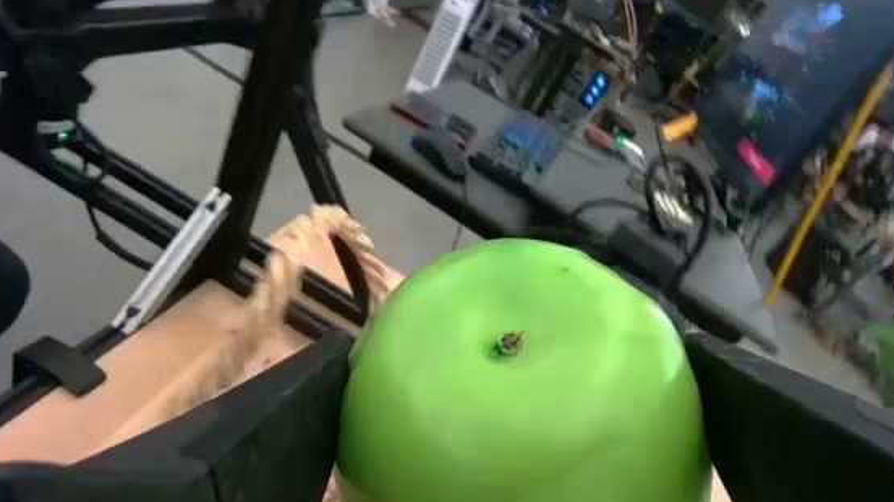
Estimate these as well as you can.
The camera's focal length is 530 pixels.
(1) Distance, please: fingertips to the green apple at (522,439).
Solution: 3.4cm
